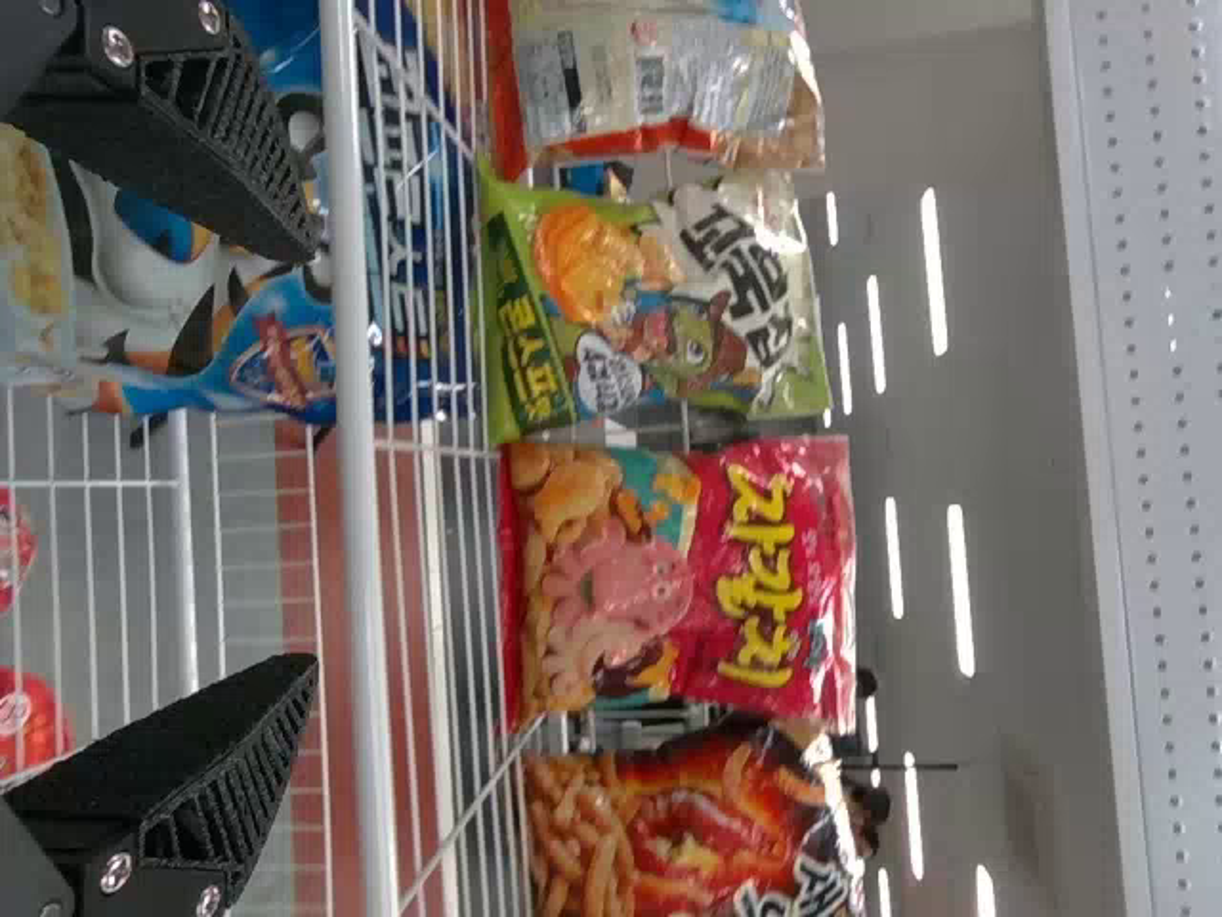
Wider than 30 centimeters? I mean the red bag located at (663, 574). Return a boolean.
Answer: False
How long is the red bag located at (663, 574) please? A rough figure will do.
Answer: 21 centimeters.
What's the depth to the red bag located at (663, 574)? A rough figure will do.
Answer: 41 centimeters.
